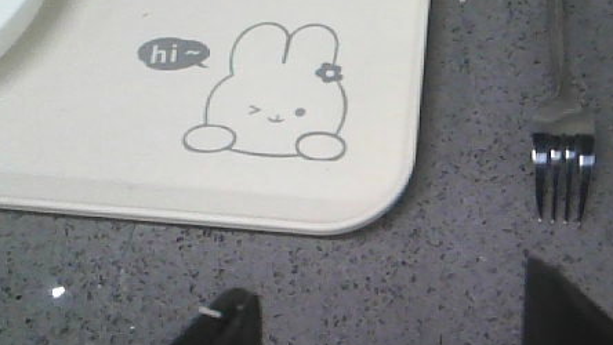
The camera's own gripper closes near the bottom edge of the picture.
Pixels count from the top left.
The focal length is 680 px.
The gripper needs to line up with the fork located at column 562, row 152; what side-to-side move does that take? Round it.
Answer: Right by 7 centimeters.
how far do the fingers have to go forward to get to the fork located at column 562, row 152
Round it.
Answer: 15 centimeters.
